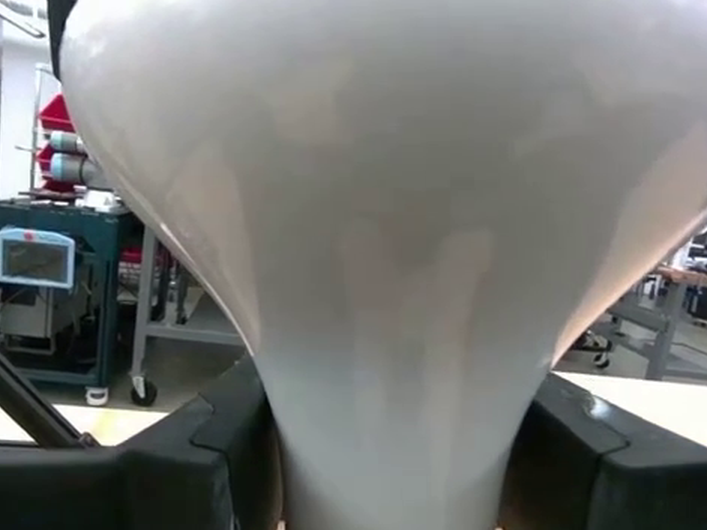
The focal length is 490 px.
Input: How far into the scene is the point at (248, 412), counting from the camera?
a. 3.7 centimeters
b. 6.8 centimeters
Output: b
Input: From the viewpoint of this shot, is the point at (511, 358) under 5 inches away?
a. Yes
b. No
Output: a
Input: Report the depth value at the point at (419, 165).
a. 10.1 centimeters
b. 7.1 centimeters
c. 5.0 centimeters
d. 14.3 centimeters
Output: c
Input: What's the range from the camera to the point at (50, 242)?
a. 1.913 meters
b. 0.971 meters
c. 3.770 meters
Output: a
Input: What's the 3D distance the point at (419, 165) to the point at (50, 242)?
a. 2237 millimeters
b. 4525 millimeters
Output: a
